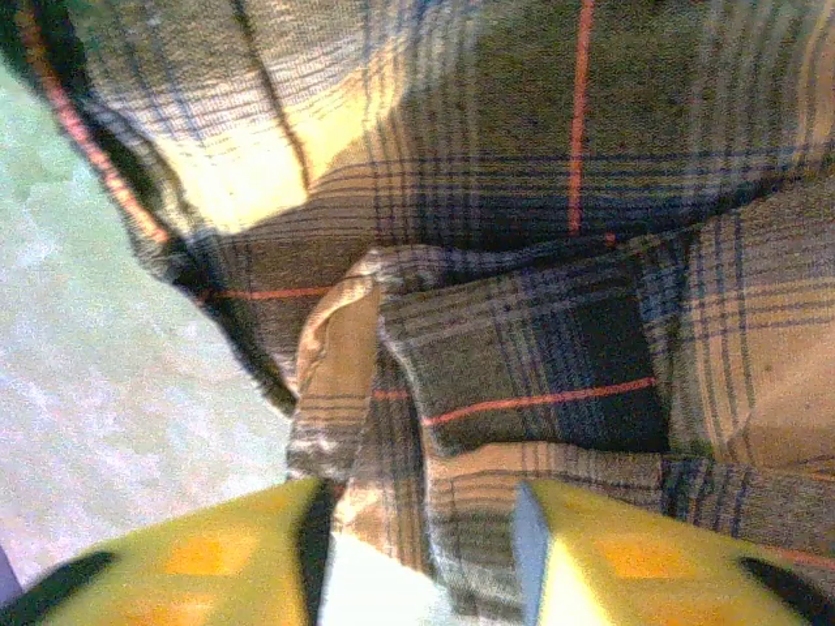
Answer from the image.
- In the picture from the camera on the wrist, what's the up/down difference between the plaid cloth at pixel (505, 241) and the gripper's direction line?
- Approximately 2.7cm up.
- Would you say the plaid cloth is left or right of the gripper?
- The answer is right.
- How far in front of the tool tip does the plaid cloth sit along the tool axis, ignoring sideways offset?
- Something like 4.8cm.
